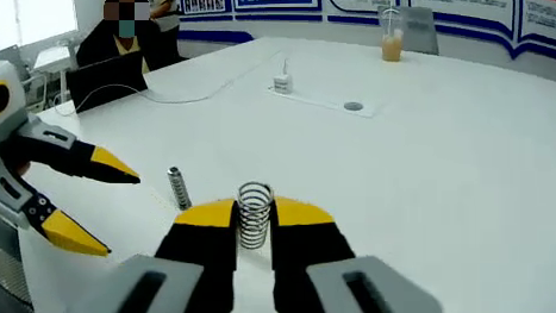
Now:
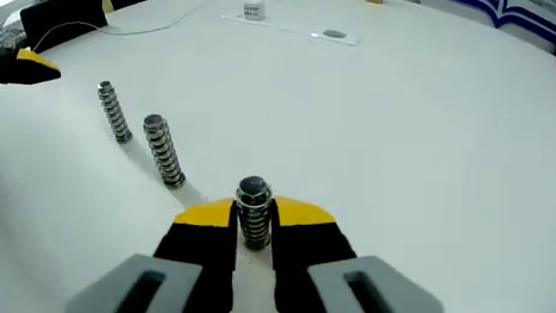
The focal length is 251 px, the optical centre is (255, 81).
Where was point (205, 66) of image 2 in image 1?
[245, 142]
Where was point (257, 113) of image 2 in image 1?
[290, 187]
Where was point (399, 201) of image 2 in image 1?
[392, 251]
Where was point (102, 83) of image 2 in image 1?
[171, 169]
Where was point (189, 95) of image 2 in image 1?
[235, 171]
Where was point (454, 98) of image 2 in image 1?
[453, 160]
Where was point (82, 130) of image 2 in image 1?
[146, 197]
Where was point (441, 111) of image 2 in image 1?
[439, 175]
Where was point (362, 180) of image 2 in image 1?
[366, 237]
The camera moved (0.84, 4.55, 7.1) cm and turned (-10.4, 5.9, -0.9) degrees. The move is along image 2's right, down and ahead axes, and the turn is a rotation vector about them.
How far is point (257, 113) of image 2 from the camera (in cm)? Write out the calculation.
In image 1: (290, 187)
Lens distortion: too large to triangulate
Depth by eye ≈ 23.8 cm
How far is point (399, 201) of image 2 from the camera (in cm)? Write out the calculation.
In image 1: (392, 251)
Lens distortion: too large to triangulate
Depth by eye ≈ 14.0 cm
